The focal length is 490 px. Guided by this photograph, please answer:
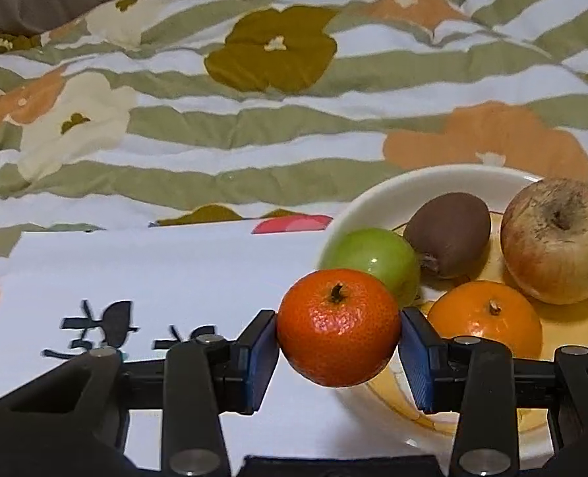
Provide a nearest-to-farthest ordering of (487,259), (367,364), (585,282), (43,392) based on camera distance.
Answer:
(43,392)
(367,364)
(585,282)
(487,259)

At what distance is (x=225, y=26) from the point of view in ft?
3.139

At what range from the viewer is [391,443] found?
23.6 cm

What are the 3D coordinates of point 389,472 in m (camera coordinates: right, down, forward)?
(0.013, 0.033, 0.063)

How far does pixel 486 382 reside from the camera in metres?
0.087

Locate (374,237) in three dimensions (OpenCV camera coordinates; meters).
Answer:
(0.042, 0.000, 0.259)

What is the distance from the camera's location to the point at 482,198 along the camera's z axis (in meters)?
0.315

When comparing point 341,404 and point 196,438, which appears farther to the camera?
point 341,404

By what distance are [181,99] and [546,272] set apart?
717 mm

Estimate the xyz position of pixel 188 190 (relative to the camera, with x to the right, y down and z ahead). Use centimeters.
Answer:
(-15.1, -6.7, 69.2)

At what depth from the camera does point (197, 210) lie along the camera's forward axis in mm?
665

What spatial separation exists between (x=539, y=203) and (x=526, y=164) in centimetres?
40.0

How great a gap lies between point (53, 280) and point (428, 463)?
35.0 centimetres

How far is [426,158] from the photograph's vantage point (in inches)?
24.86

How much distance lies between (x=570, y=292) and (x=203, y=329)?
217 millimetres

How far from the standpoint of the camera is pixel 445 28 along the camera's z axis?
87.9cm

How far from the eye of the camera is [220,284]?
1.064 ft

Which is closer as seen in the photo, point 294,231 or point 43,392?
point 43,392

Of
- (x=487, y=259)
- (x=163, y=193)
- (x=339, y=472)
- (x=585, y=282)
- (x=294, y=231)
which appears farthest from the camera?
(x=163, y=193)

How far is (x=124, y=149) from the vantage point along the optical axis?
0.749m

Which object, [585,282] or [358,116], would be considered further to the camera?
[358,116]

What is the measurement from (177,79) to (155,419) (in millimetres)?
728
